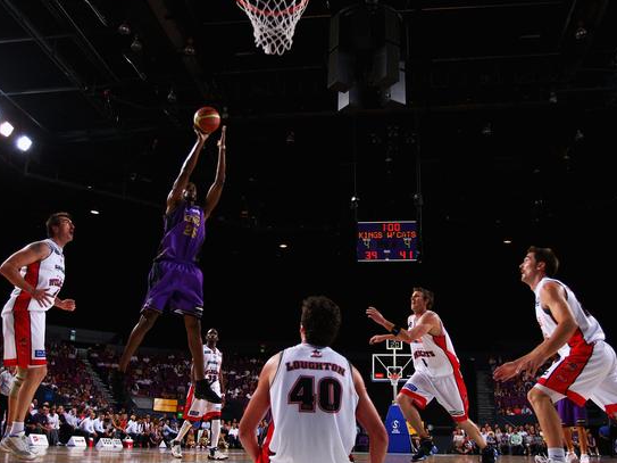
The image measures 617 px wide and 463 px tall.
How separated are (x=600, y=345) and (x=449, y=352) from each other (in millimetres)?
2737

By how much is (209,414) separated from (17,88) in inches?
358

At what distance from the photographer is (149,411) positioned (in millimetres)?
26258

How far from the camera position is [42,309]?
621cm

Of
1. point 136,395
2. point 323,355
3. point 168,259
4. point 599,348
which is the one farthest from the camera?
point 136,395

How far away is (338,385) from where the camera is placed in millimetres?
3417

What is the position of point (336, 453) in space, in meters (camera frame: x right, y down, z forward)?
(0.15, 1.14, 3.41)

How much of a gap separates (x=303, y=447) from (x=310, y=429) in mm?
98

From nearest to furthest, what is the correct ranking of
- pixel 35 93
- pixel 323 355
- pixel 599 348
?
pixel 323 355 → pixel 599 348 → pixel 35 93

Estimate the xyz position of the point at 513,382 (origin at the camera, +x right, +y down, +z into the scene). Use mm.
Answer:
(8885, 6570, 29039)

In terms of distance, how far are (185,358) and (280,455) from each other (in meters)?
28.1

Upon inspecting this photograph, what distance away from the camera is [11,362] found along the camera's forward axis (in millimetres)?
6008

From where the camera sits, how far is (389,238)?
55.1ft

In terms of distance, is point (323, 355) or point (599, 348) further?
point (599, 348)

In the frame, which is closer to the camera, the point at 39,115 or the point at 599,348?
the point at 599,348

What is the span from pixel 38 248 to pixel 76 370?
2146 cm

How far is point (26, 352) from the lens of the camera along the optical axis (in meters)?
6.02

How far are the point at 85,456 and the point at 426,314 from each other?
4.63 metres

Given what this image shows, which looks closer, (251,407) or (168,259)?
(251,407)

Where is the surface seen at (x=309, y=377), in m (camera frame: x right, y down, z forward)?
(0.01, 0.74, 3.39)

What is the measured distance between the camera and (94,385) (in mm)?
26385

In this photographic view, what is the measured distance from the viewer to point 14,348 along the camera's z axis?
6026 mm

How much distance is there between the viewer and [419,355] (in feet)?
24.3
